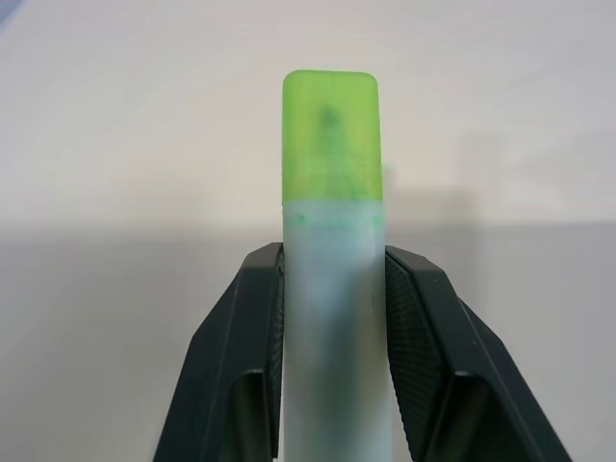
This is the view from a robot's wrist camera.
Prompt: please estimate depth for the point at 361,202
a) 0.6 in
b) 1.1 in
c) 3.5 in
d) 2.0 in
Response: c) 3.5 in

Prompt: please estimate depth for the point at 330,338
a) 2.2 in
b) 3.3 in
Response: b) 3.3 in

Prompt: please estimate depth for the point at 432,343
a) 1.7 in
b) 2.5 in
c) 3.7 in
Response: b) 2.5 in

